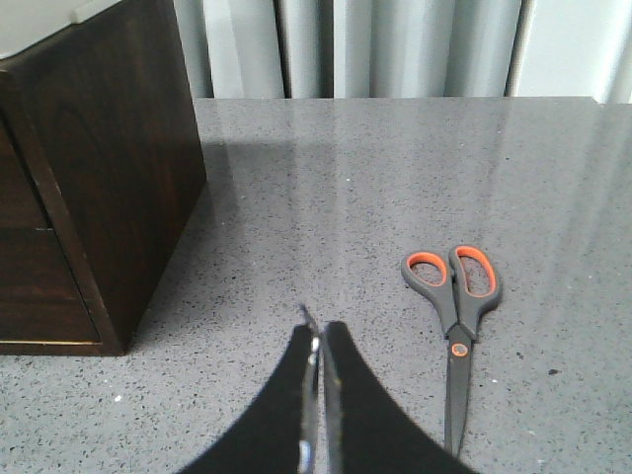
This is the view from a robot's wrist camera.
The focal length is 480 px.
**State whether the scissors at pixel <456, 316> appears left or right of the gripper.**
right

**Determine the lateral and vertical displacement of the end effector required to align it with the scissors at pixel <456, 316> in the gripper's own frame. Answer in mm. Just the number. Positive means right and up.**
[103, -117]

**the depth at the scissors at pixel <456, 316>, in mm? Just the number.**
358

